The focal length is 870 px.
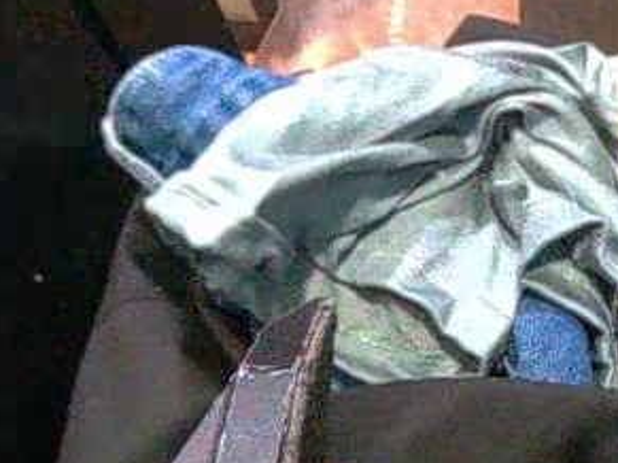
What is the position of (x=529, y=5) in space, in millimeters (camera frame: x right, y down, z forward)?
(281, -288, 1071)

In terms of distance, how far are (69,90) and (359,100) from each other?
0.139 m

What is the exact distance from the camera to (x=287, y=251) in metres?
0.266

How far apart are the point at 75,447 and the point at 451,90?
16.4cm

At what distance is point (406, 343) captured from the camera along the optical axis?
26.7 centimetres

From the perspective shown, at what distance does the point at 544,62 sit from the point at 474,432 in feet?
0.521

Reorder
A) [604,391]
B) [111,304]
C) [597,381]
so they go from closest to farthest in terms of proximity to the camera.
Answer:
[604,391], [597,381], [111,304]

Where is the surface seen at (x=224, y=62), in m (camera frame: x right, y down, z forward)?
(-0.029, -0.058, 0.298)

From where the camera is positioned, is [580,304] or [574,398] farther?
[580,304]

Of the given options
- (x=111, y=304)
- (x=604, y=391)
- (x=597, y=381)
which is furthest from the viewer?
(x=111, y=304)

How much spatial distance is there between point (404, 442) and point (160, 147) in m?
0.140

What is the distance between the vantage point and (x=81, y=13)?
0.361m

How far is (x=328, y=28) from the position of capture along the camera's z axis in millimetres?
1138

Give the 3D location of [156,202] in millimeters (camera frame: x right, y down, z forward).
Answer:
(-44, -8, 253)

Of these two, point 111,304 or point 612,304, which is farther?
point 111,304

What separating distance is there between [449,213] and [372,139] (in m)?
0.036

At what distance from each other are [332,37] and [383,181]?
892 mm

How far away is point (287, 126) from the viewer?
0.830ft

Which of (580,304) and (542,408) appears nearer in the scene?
(542,408)

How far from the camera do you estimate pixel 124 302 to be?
0.303 meters

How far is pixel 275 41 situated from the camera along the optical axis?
44.43 inches

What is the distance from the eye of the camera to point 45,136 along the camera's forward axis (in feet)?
1.076

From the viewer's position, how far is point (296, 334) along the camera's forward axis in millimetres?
100
